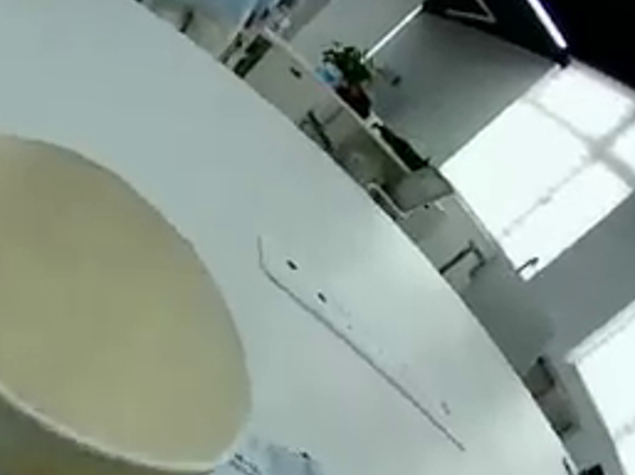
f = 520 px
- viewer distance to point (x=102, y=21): 523 mm.
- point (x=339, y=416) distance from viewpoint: 298 mm.
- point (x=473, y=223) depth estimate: 3796 mm.
